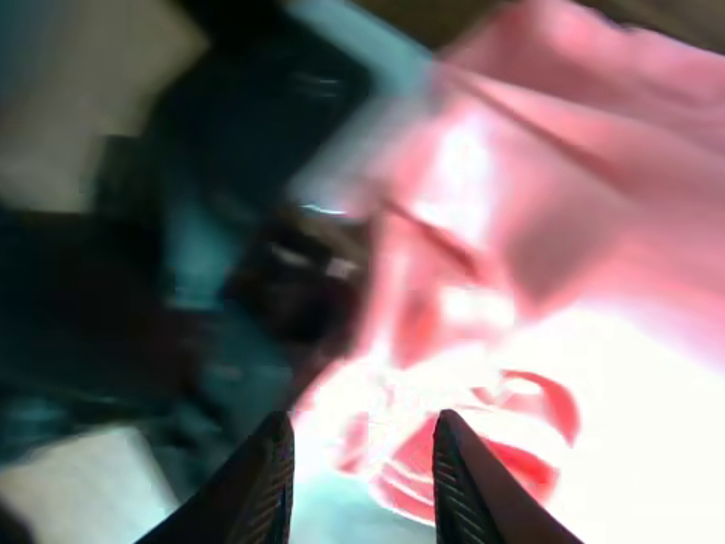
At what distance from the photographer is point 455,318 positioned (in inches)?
8.37

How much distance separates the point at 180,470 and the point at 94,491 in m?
0.21

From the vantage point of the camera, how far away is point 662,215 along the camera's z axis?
7.47 inches

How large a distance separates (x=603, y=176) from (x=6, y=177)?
0.29 meters

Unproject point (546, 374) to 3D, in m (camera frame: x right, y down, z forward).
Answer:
(0.078, 0.043, 0.208)

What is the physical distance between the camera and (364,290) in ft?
0.72

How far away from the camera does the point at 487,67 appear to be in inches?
7.77

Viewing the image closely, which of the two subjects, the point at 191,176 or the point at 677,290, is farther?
the point at 677,290

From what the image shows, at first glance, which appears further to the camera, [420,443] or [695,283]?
[420,443]

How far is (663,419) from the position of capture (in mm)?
202

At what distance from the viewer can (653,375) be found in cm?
19.9

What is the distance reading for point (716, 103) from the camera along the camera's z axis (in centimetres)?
18.1

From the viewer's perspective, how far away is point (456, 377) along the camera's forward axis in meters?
0.21

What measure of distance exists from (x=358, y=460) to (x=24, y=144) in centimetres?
23.6

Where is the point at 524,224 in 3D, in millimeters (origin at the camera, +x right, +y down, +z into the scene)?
(68, -20, 204)

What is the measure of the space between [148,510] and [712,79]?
1.119 feet

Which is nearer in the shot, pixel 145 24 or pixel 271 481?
pixel 271 481
